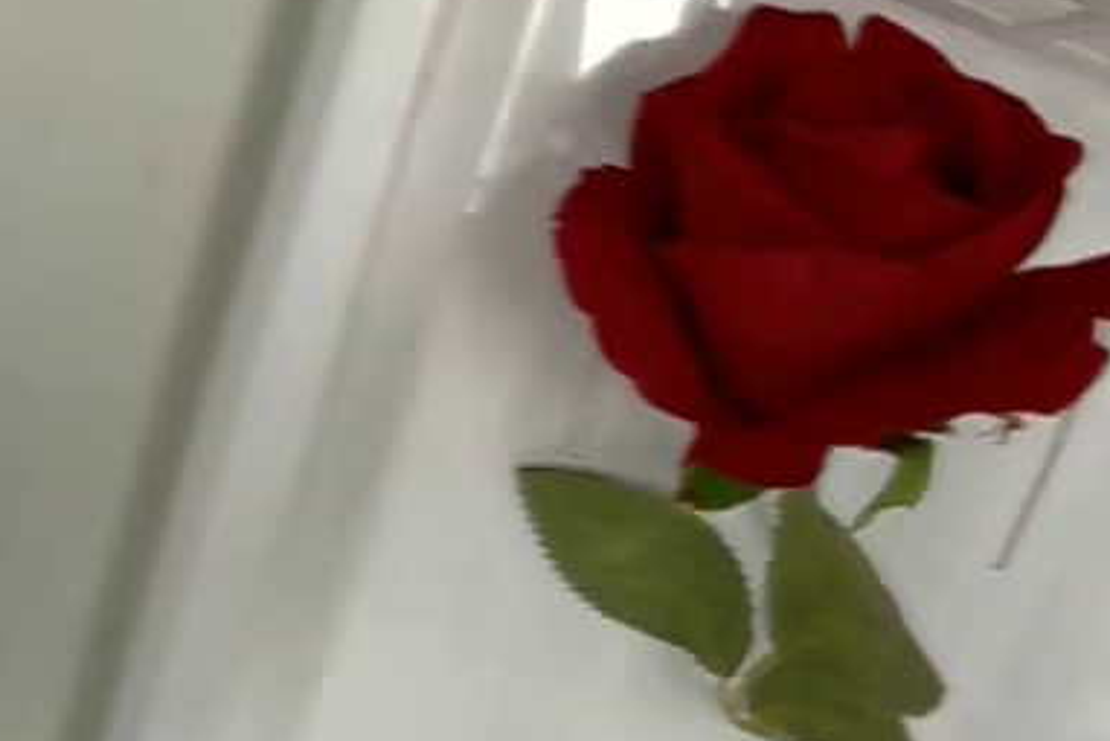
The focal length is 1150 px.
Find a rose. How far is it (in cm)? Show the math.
Location: (794, 242)
Endpoints: (659, 405), (1032, 113)
Size in the image = √((1032 − 659)² + (405 − 113)²) = 474 px
True size ≈ 7.5 cm
Depth = focal length × true size ÷ size in the image = 1150 × 7.5 ÷ 474 = 18.2 cm
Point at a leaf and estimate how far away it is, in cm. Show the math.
Location: (637, 559)
Endpoints: (525, 500), (750, 616)
Size in the image = √((750 − 525)² + (616 − 500)²) = 253 px
True size ≈ 5.0 cm
Depth = focal length × true size ÷ size in the image = 1150 × 5.0 ÷ 253 = 22.7 cm
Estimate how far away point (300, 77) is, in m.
0.21
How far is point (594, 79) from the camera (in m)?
0.22
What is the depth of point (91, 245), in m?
0.21
